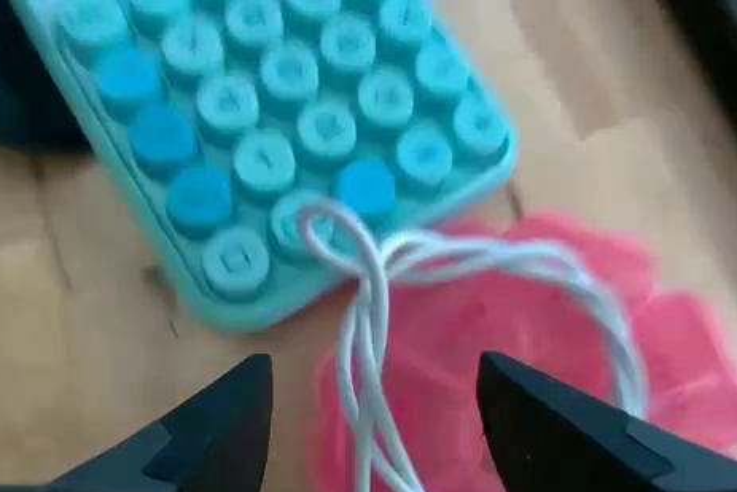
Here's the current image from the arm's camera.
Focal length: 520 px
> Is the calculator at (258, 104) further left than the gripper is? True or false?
True
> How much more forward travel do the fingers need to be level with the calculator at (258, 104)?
55mm
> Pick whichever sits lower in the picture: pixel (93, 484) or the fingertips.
Pixel (93, 484)
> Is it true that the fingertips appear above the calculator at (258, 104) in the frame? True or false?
False
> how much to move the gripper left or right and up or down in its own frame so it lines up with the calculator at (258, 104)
30mm left, 53mm up
